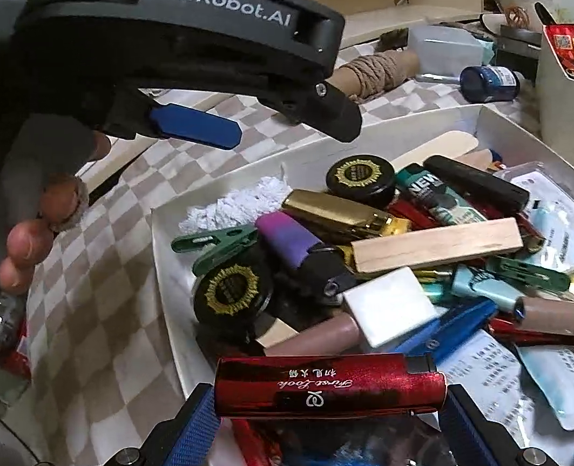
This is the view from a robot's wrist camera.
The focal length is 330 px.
### Along the viewing direction, how far away is the red lighter located at (328, 387), in centimeters? Just the number.
9.5

### Distance of the point at (390, 253) from the lens, in centimeters? Just the number.
16.2

### Which one is closer to the lens, the point at (208, 379) or the point at (562, 61), in this image?
point at (208, 379)

### Which is closer to where the photo was taken from, the point at (308, 389) or the point at (420, 127)?
point at (308, 389)

### How far does the point at (390, 253) sit from the red lighter located at (328, 387), in centimeters? Just the number.
8.6

### What's the camera depth reading for the point at (242, 124), in centimeters? Just the number.
37.9

### Q: distance between the point at (420, 127) and the point at (242, 124), in centimeters? Just the number.
20.3

